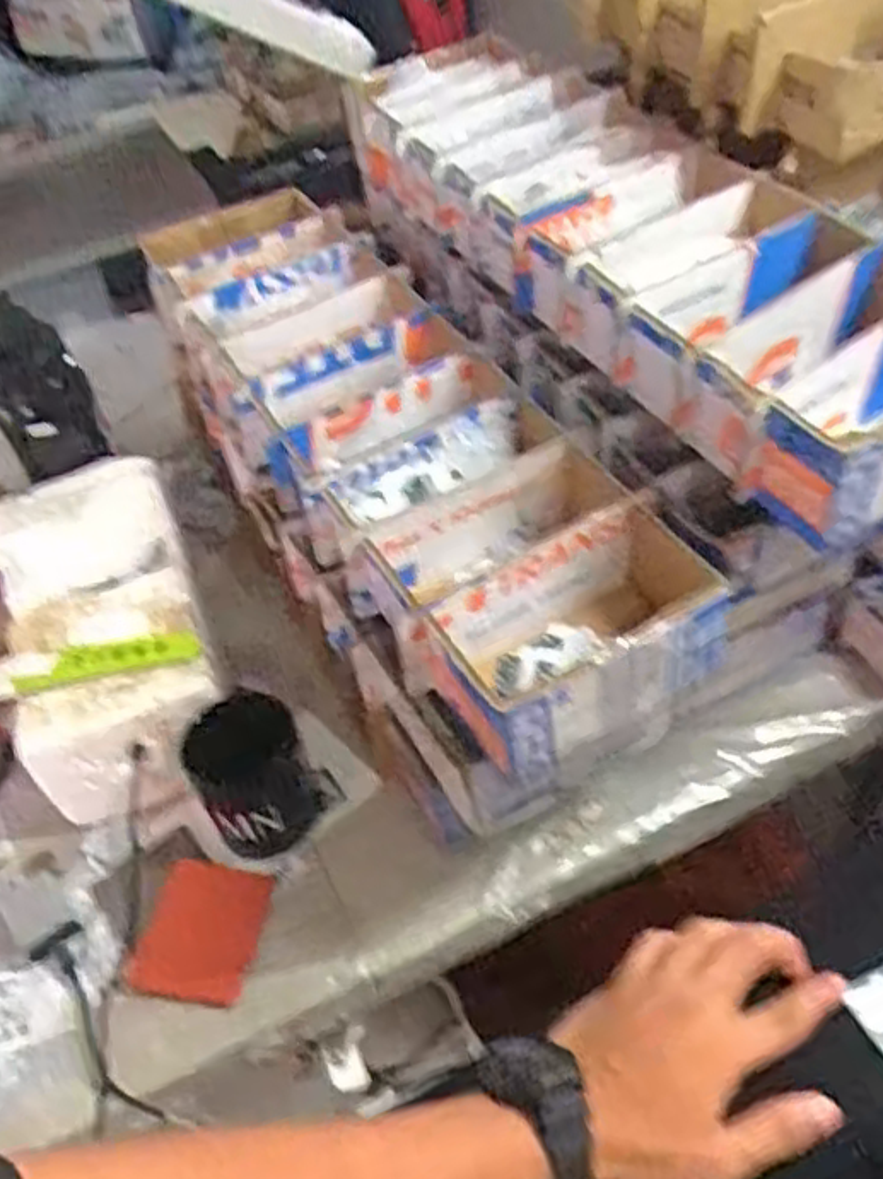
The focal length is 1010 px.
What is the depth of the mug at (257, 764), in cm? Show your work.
Edge pixels: (215, 701), (295, 848)
True size ~ 12.2 cm
Size in the image = sqrt((295 - 215)**2 + (848 - 701)**2) = 167 px
Depth = focal length * true size / size in the image = 1010 * 12.2 / 167 = 73.8 cm
